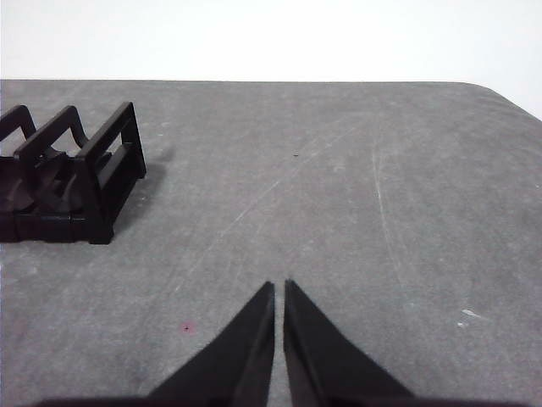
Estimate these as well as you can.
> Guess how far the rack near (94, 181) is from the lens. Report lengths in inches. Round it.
Looks like 11 inches.
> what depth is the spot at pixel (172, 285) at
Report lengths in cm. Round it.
I'd estimate 28 centimeters.
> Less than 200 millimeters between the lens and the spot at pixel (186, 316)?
no
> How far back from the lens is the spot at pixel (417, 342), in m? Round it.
Close to 0.24 meters.
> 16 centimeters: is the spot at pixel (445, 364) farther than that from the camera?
yes
